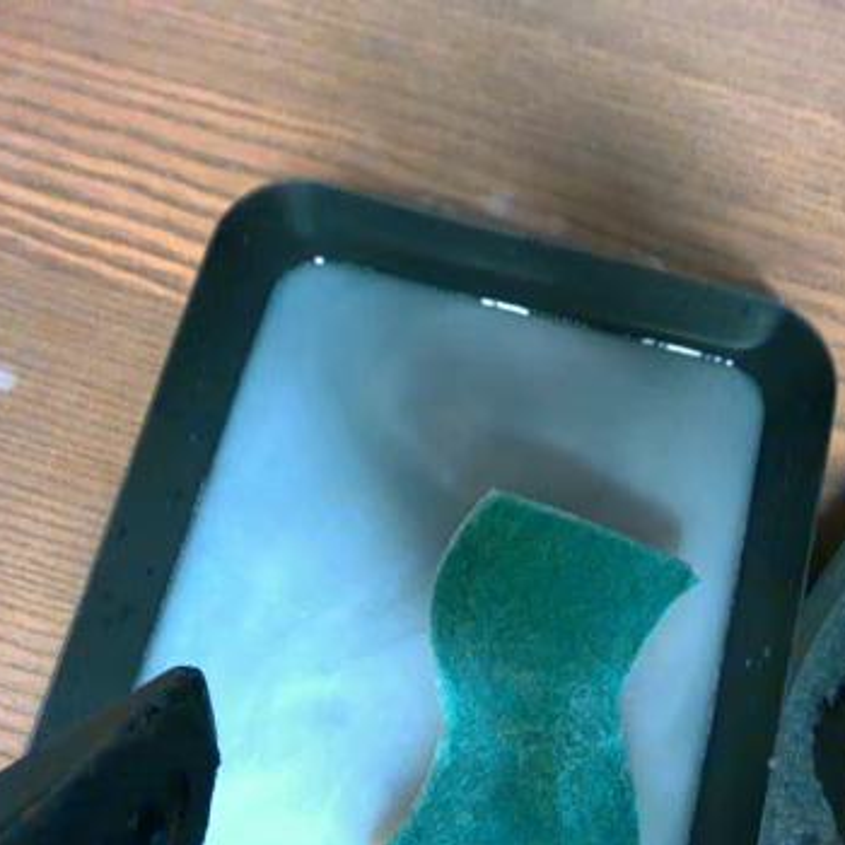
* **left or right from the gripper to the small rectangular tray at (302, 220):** left
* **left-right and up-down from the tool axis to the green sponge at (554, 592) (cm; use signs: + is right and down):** +1.0, +6.2
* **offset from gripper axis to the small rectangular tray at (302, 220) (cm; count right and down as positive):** -6.7, -2.5
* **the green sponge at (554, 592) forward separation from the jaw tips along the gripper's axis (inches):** 4.1
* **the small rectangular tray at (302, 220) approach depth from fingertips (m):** 0.178
